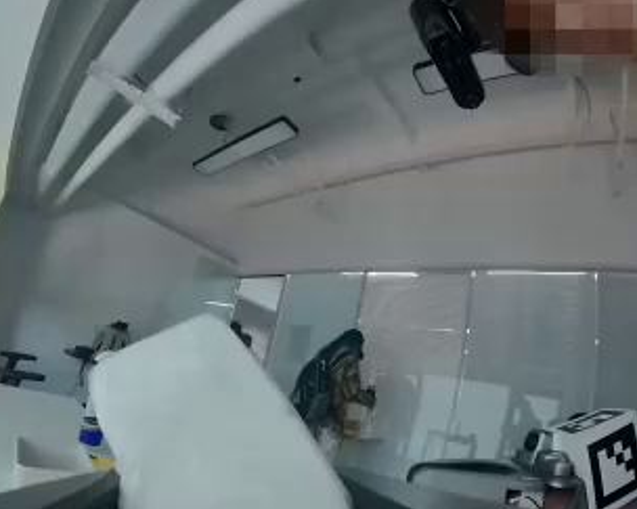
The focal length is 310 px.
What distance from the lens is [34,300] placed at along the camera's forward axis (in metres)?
2.335

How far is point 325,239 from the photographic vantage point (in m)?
4.071

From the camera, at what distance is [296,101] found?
2.939 metres

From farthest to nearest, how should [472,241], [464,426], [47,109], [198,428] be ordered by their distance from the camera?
[472,241], [464,426], [47,109], [198,428]

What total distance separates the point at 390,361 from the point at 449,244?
127.9cm

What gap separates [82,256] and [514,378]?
4328 mm

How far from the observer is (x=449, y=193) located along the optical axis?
3422mm

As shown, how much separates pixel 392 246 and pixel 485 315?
46.35 inches

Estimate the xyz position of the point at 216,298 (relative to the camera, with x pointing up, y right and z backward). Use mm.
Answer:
(-606, -1430, -4320)

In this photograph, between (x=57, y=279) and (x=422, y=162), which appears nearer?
(x=57, y=279)

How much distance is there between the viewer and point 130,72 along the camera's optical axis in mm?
1036

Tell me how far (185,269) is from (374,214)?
2.463m

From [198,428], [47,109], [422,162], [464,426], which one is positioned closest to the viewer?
[198,428]

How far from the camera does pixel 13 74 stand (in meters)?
0.707

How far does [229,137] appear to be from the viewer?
3.370 meters

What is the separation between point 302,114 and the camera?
121.75 inches

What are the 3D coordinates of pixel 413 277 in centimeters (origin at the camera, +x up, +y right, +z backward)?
(-21.6, 97.4, -332.1)

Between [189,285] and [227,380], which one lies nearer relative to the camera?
[227,380]

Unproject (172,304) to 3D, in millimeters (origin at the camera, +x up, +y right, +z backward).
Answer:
(-608, -1842, -3711)

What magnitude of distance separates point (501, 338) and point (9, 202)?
15.738 ft

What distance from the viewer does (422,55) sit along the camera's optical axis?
237.6cm

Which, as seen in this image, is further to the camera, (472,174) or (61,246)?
(472,174)

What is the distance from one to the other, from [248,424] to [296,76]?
9.924ft
